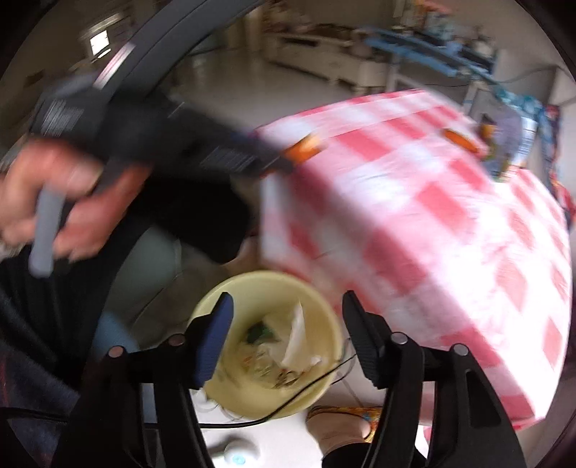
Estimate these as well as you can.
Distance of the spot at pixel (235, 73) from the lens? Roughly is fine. 179 centimeters or so.
